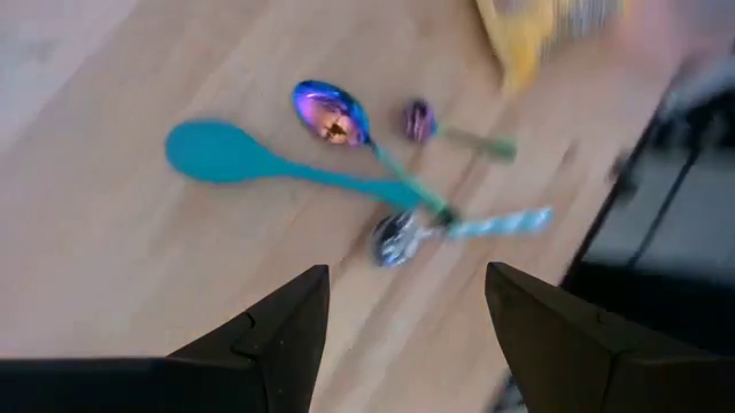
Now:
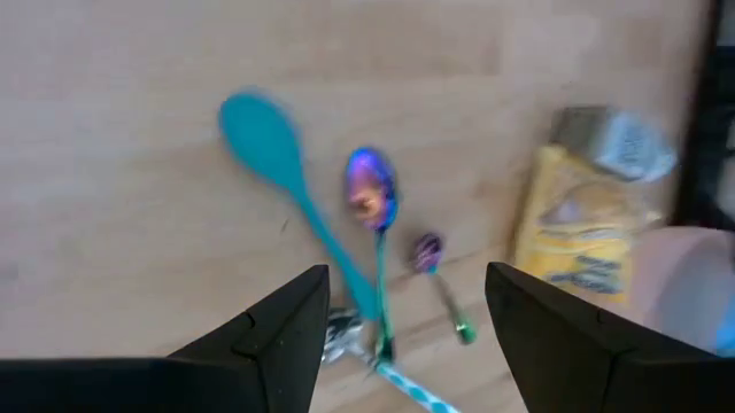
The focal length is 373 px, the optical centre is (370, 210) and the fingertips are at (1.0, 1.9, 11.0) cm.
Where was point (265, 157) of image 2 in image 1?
[231, 164]
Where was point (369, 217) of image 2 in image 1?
[348, 135]
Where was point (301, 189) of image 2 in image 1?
[281, 164]
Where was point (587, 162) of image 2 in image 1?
out of view
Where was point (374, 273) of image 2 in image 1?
[390, 171]
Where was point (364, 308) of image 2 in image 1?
[403, 202]
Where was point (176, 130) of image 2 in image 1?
[156, 198]
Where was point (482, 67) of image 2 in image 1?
out of view
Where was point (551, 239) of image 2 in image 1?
[521, 17]
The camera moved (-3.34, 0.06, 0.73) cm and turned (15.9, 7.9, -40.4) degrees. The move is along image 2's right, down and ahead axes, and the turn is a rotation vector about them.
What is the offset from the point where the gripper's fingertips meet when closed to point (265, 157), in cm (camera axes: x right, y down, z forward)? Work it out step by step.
Match in image 1: (231, 164)
Lens distortion: small
Corrected for the turn = (231, 164) rotated by (-15.9, -7.9, 40.4) degrees = (209, 161)
Disparity in x = 209 − 265 = -56 px
Pixels from centre = 209 − 370 = -161 px
Depth = (focal length × move right − pixels from centre × move ahead) / disparity = (373 × (-3.34) − (-161) × 0.73) / (-56) = (-1245.82 − (-117.53)) / (-56) = -1128.29 / (-56) = 20.1 cm
Right of the camera = (x − centre x) × depth / focal length = (265 − 370) × 20.1 / 373 = -5.7 cm
Down from the camera = (y − centre y) × depth / focal length = (157 − 210) × 20.1 / 373 = -2.9 cm
Offset = (right, down, depth) − fingertips = (-5.7, -2.9, 20.1) − (1.0, 1.9, 11.0) = (-6.7, -4.8, 9.1) cm
Would the fingertips close on that exact spot? no
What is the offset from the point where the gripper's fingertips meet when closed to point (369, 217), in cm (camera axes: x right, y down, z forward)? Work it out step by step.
Match in image 1: (348, 135)
Lens distortion: small
Corrected for the turn = (348, 135) rotated by (-15.9, -7.9, 40.4) degrees = (319, 217)
Disparity in x = 319 − 369 = -50 px
Pixels from centre = 319 − 370 = -51 px
Depth = (focal length × move right − pixels from centre × move ahead) / disparity = (373 × (-3.34) − (-51) × 0.73) / (-50) = (-1245.82 − (-37.23)) / (-50) = -1208.59 / (-50) = 24.2 cm
Right of the camera = (x − centre x) × depth / focal length = (369 − 370) × 24.2 / 373 = -0.1 cm
Down from the camera = (y − centre y) × depth / focal length = (217 − 210) × 24.2 / 373 = 0.5 cm
Offset = (right, down, depth) − fingertips = (-0.1, 0.5, 24.2) − (1.0, 1.9, 11.0) = (-1.1, -1.4, 13.2) cm
Would the fingertips close on that exact spot? no
